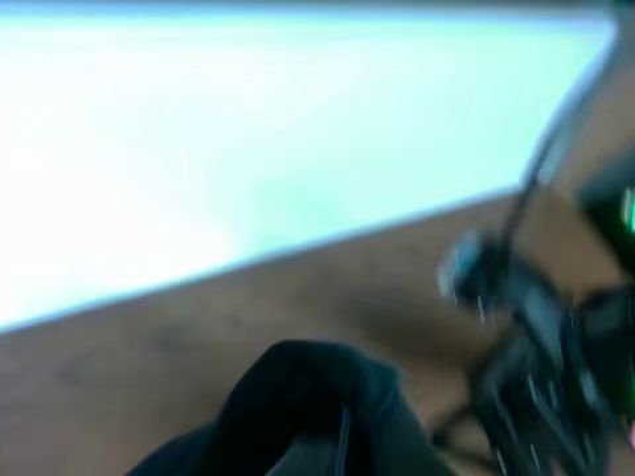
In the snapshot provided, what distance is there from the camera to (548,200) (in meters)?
0.949

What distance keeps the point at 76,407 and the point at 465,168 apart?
72.9 cm

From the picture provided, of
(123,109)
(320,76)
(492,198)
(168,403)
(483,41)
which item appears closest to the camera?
(123,109)

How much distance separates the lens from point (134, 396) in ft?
1.737

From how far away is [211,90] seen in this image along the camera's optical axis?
516 mm

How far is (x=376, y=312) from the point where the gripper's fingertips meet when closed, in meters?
0.572

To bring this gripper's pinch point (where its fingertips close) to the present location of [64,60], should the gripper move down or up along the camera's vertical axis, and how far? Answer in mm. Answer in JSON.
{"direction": "up", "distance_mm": 207}

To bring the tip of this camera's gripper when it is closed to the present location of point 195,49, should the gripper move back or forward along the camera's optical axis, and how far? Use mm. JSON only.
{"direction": "forward", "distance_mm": 386}

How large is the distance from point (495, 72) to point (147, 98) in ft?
1.798

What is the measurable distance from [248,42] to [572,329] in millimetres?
449

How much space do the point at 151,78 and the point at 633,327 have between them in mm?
488

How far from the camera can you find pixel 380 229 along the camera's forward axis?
81.4 centimetres

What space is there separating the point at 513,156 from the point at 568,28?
0.255m

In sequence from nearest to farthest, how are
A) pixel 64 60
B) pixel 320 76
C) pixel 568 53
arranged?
pixel 64 60 < pixel 320 76 < pixel 568 53

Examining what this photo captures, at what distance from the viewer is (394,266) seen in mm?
739

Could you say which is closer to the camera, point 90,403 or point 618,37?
point 90,403

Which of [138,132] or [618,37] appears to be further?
[618,37]

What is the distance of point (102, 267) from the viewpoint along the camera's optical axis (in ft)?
1.965

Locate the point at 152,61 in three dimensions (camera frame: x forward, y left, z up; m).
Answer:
(0.471, 0.174, 0.188)

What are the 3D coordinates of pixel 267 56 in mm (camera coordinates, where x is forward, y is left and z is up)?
(521, 58, 218)

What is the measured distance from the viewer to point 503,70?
0.709m

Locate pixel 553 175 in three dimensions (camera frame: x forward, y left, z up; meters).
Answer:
(0.976, -0.562, 0.150)

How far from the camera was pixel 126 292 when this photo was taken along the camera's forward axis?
0.642 meters

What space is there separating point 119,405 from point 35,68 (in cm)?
37.2

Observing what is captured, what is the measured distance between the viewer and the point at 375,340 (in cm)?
61.6

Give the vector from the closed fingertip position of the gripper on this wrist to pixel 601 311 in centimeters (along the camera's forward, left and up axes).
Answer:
(11.9, -14.3, -0.5)

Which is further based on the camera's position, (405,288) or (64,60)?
(405,288)
